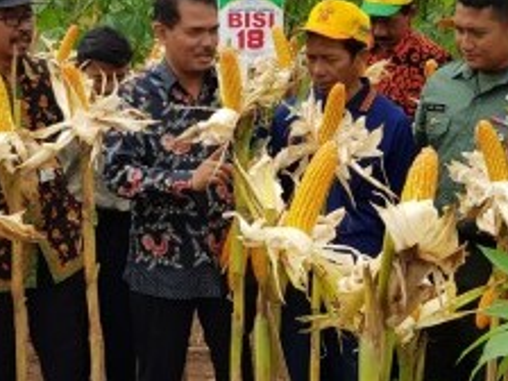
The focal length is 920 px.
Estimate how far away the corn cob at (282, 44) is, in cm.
304.1
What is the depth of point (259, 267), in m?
1.97
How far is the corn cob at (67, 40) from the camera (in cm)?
334.4
